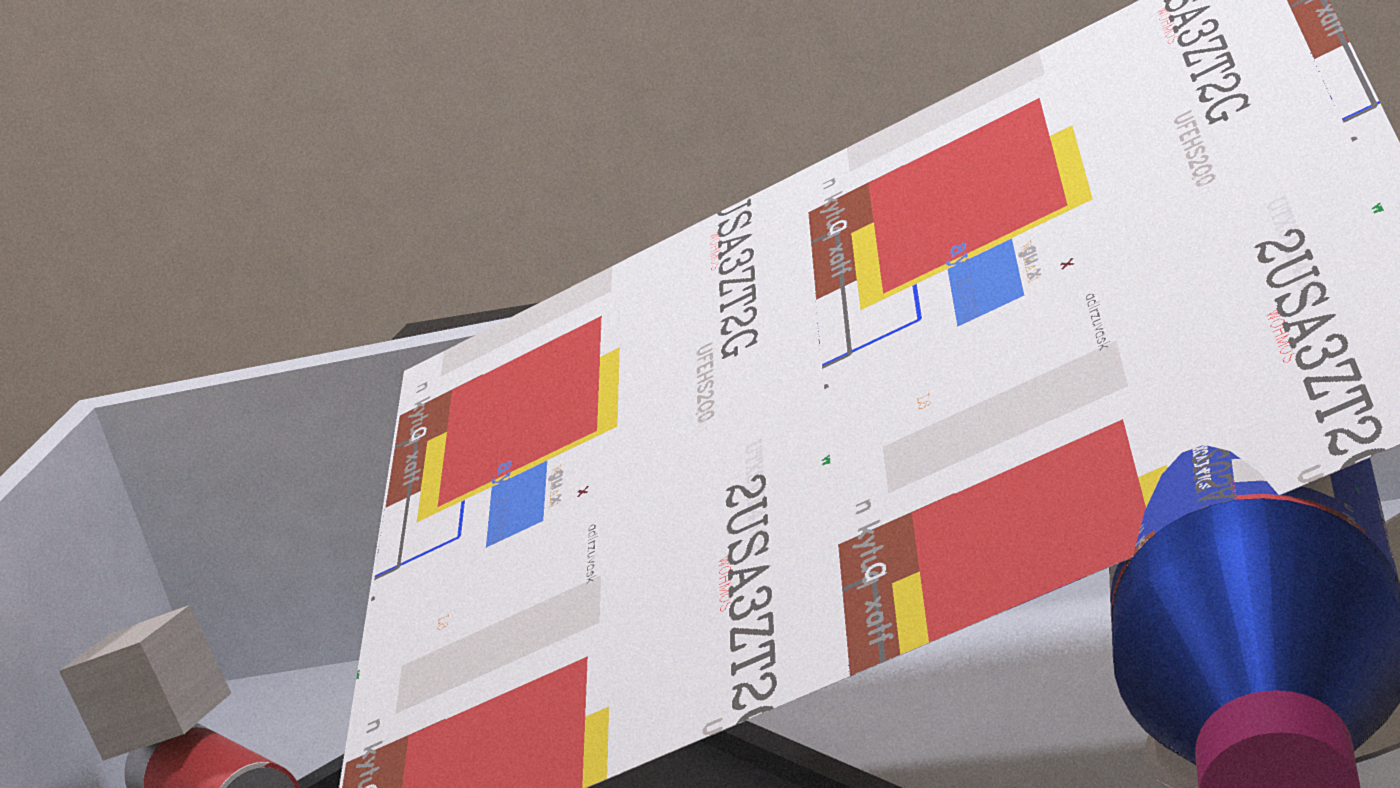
the depth at the spot at pixel (541, 149)? Spell it out.
Three hundred twenty-four centimetres
Kindly provide the distance between the cube seen at (145, 683) and the bottle seen at (1259, 622). Spell it out.
Thirty-nine centimetres
does the spot at pixel (971, 76) sit further than 750 centimetres away from the lens
No
the depth at the bottle seen at (1259, 622)? Spell it out.
Forty-four centimetres
Along the viewing direction, how far away is the cube seen at (145, 683)? Spell it out.
Seventy-one centimetres
Tell me how much more distant the spot at pixel (258, 288) is than the spot at pixel (1311, 679). Spell it out.
Three hundred three centimetres
Along the viewing direction, how far away is the spot at pixel (1049, 756)? Spell it out.
Sixty-five centimetres
Of the spot at pixel (419, 145) and the spot at pixel (1382, 494), which has the smaller depth?
The spot at pixel (1382, 494)
